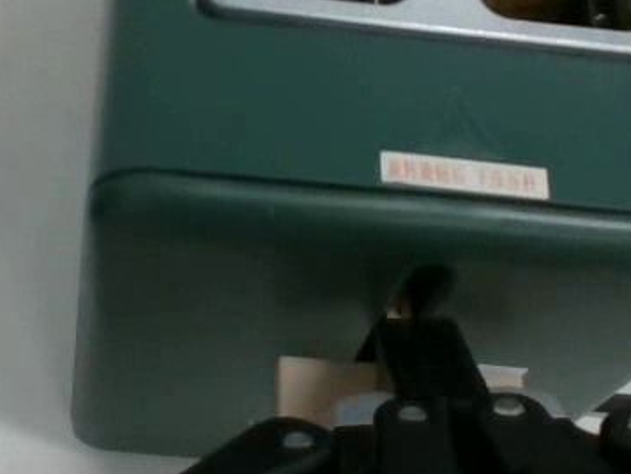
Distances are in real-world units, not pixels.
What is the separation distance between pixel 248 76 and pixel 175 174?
0.96 inches

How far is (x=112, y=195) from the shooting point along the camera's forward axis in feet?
0.597

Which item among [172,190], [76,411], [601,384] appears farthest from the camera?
[76,411]

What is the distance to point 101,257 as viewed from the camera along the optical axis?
0.639 ft

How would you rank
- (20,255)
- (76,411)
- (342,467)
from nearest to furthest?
(342,467), (76,411), (20,255)

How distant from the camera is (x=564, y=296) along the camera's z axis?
0.688ft

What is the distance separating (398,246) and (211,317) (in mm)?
48

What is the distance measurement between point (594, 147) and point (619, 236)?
0.017 metres

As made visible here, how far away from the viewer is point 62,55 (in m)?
0.383

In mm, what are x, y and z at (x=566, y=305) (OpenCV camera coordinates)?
(49, 13, 213)

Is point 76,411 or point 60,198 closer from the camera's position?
point 76,411

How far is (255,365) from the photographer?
246 millimetres

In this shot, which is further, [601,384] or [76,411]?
[76,411]

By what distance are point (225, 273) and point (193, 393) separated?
0.075 meters

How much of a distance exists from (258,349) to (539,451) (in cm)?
10.7

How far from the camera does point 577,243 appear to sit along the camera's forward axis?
195 mm

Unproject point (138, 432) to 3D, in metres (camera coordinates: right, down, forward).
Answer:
(-0.050, 0.055, 0.299)

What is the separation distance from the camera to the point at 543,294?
8.21 inches

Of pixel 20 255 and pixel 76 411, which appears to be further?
pixel 20 255

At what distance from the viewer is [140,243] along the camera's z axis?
0.188m

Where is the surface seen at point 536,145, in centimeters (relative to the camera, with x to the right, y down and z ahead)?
(4.0, -1.7, 19.9)

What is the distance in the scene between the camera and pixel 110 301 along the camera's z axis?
21.3cm
